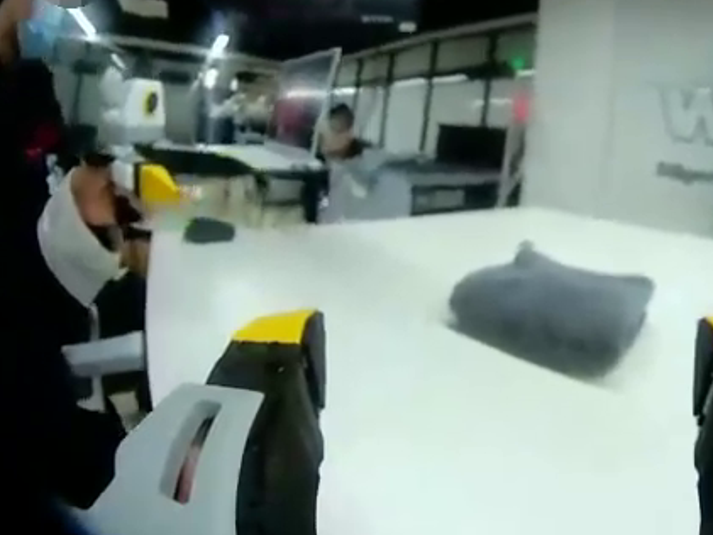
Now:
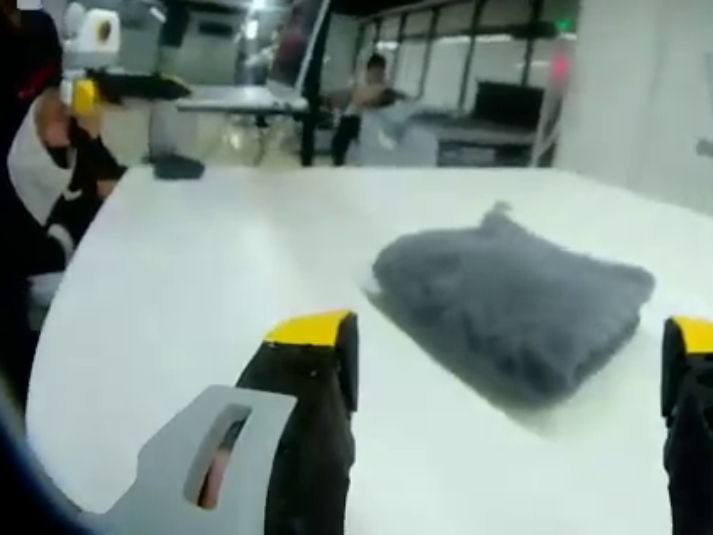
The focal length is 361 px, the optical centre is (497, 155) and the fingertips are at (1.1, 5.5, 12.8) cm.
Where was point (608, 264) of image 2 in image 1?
[619, 276]
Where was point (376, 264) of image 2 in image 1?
[453, 299]
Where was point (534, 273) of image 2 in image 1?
[570, 287]
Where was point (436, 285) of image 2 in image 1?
[508, 304]
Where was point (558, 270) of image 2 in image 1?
[586, 283]
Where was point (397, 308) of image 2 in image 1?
[478, 328]
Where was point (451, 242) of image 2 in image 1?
[503, 274]
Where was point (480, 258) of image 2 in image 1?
[530, 281]
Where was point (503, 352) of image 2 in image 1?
[572, 347]
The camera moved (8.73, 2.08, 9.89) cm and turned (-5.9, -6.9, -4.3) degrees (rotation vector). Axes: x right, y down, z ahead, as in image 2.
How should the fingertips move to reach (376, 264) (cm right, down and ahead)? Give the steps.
In image 1: (453, 299)
Lens distortion: small
Corrected for the turn = (453, 299) rotated by (5.9, 6.9, 4.3) degrees = (489, 255)
Shift in x = 489 - 376 = 113 px
Pixels from centre = 489 - 497 = -8 px
Depth = (focal length * move right - pixels from centre * move ahead) / shift = (361 * 8.73 - (-8) * 9.89) / 113 = (3151.53 - (-79.12)) / 113 = 3230.65 / 113 = 28.6 cm
Right of the camera ~ -10.3 cm
Down from the camera ~ 9.4 cm
From the fingertips = (right, down, depth) - fingertips = (-10.3, 9.4, 28.6) - (1.1, 5.5, 12.8) = (-11.4, 3.9, 15.8) cm
Is that point where the fingertips would close? no
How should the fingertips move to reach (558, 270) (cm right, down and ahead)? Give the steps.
In image 1: (586, 283)
Lens distortion: too large to triangulate
Estimated depth ~ 27.4 cm
Right of the camera ~ 4.8 cm
Down from the camera ~ 9.1 cm
From the fingertips = (right, down, depth) - fingertips = (4.8, 9.1, 27.4) - (1.1, 5.5, 12.8) = (3.7, 3.6, 14.6) cm
Is that point where the fingertips would close? no
